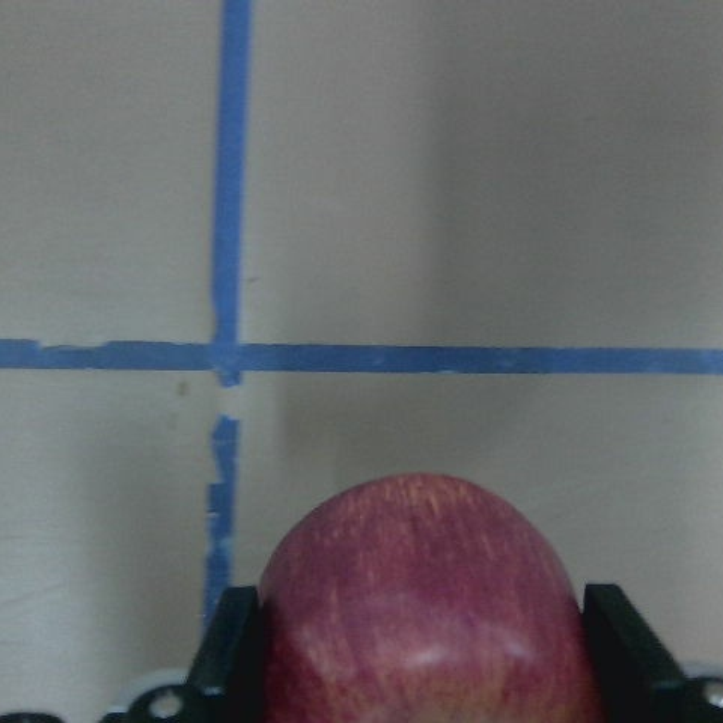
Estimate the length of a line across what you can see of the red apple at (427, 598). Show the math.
Real size ≈ 6.6 cm
Edges: (262, 598), (574, 598)
Size in pixels = 574 − 262 = 312 px
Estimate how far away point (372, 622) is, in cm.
13.3
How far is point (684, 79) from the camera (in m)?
0.260
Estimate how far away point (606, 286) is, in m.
0.267
